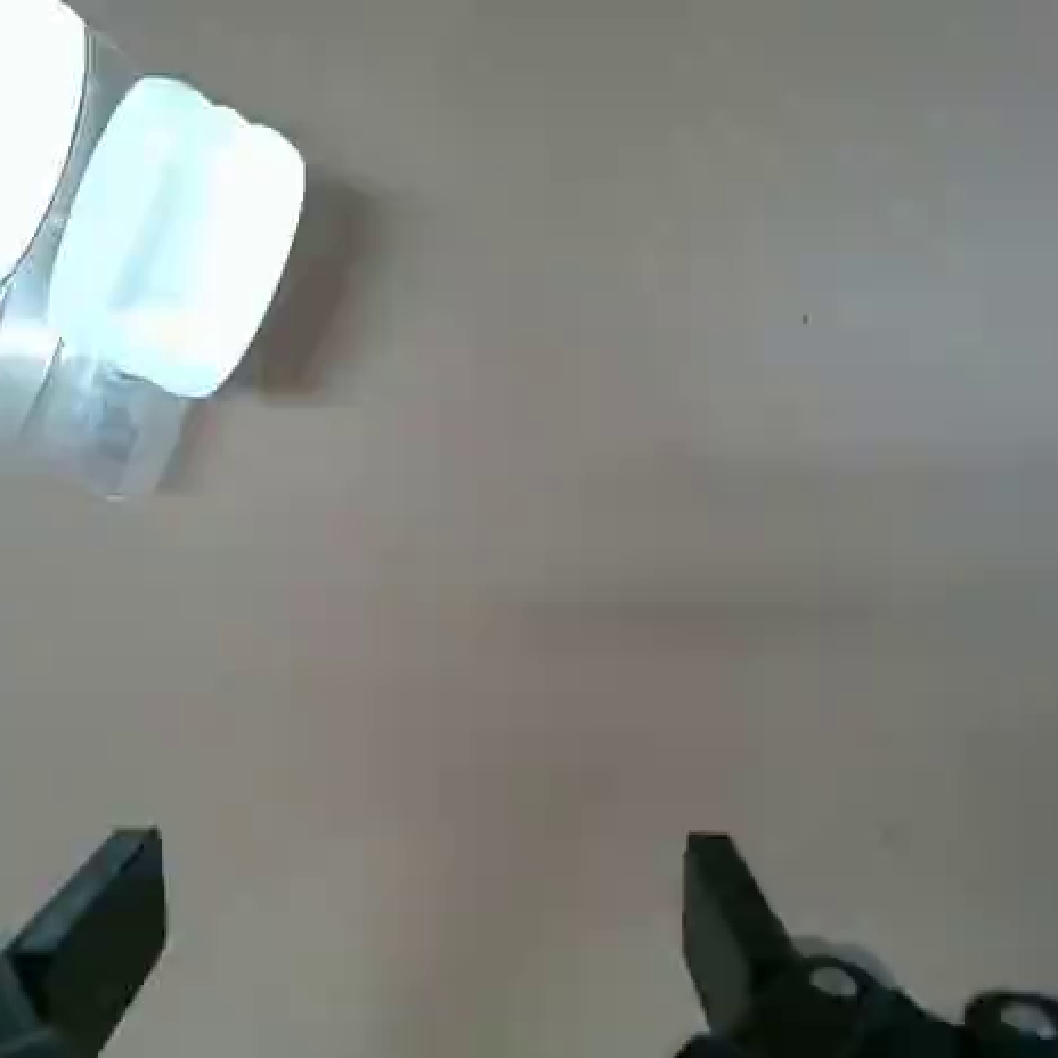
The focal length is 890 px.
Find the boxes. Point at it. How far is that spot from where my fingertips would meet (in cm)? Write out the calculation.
Where the fingertips would meet: pixel (429, 847), depth ≈ 15.6 cm
Boxes: pixel (178, 229), depth ≈ 47.9 cm
Forward = object depth - fingertip depth = 47.9 - 15.6 = 32.3 cm
Right of the fingertips ≈ -15.3 cm
Down from the fingertips ≈ -23.1 cm
Straight-line distance = √(forward² + right² + down²) = √(32.3² + (-15.3)² + (-23.1)²) = 42.6 cm
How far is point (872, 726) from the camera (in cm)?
65.4
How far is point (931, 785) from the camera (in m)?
0.664
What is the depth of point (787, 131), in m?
0.578
